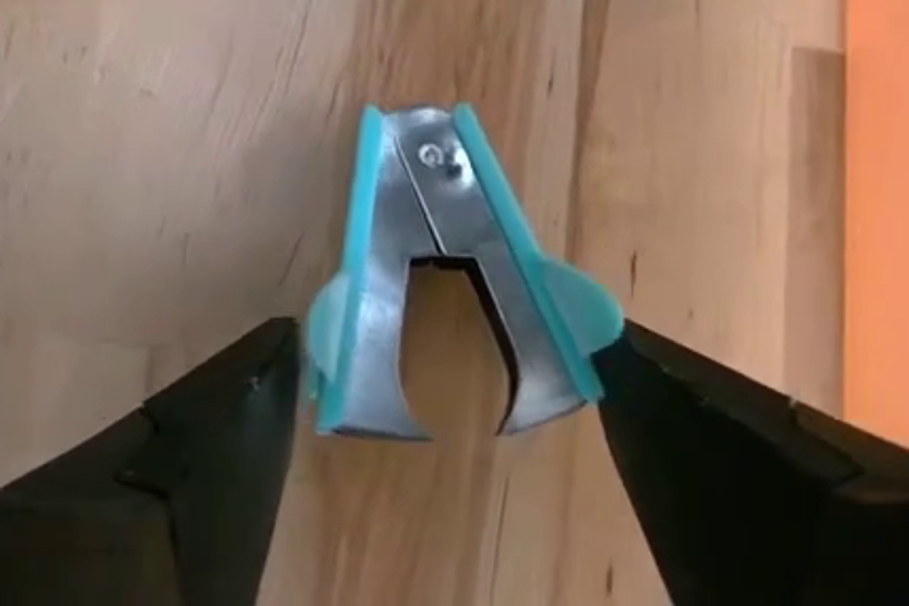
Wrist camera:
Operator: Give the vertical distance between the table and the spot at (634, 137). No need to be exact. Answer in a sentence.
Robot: Its height is 0 mm.
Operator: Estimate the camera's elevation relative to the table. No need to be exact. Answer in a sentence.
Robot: The camera is at 122 mm.
